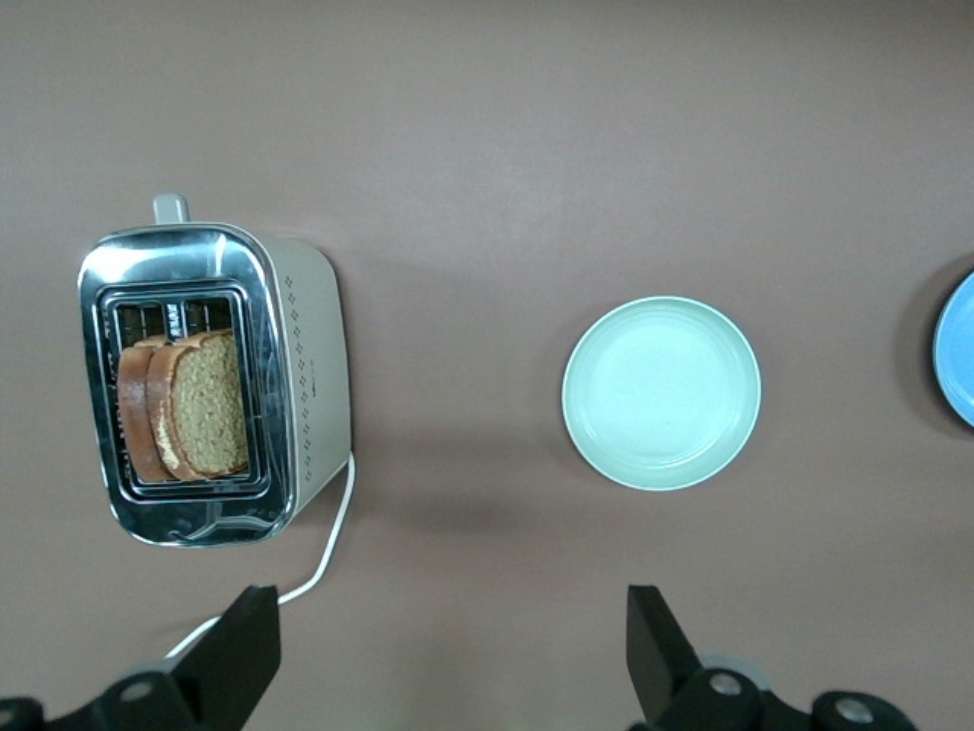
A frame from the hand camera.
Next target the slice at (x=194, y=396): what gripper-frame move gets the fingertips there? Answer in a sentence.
You'd move 8.0 inches left, 0.9 inches up and 10.1 inches forward.
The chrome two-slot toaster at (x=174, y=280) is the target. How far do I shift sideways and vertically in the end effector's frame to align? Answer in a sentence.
Aligning the claw with the chrome two-slot toaster at (x=174, y=280) in the gripper frame takes 8.8 inches left and 4.1 inches up.
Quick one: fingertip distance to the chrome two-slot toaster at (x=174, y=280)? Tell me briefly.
About 14.5 inches.
